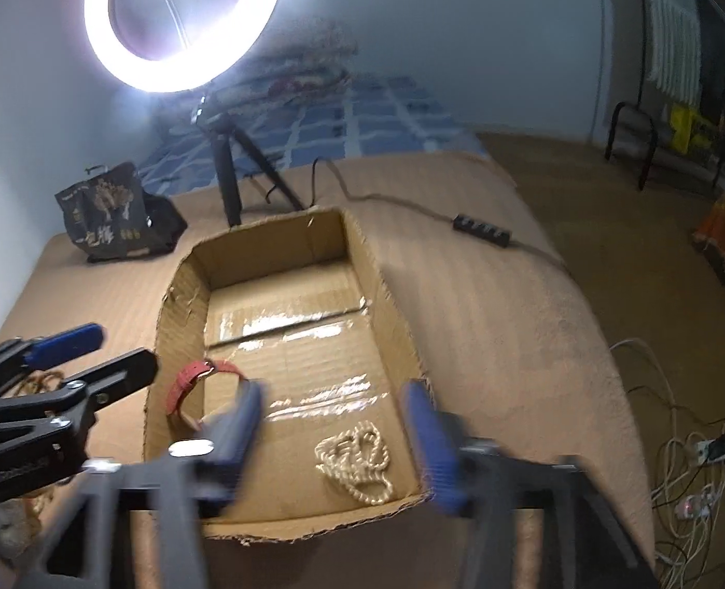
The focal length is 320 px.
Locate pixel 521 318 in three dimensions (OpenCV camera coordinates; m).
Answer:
(0.146, 0.021, 0.266)

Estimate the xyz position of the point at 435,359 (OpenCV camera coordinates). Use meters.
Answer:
(0.059, 0.051, 0.247)

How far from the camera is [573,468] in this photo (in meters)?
0.066

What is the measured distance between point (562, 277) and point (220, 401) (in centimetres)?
35.6

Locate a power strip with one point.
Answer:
(706, 451)

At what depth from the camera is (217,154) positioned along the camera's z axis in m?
0.305

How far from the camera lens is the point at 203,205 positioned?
1.554ft

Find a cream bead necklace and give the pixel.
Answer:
(358, 457)

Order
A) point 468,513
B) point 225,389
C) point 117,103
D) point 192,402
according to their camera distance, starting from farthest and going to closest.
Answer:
point 117,103 > point 225,389 > point 192,402 > point 468,513

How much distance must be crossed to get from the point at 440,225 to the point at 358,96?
0.823 metres

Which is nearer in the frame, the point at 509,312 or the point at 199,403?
the point at 199,403

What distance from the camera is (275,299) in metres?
0.299

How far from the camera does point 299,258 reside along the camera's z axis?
323 mm

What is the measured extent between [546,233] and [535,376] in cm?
84.0

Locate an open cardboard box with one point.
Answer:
[389,311]

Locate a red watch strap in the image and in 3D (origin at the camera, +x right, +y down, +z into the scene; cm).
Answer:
(187,379), at (-11.3, 5.5, 18.1)

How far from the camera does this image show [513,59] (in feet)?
3.712

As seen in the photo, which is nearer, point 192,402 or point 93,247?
point 192,402

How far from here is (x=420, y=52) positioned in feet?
3.797

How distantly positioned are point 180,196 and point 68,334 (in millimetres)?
469

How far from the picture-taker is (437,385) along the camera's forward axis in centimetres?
23.2
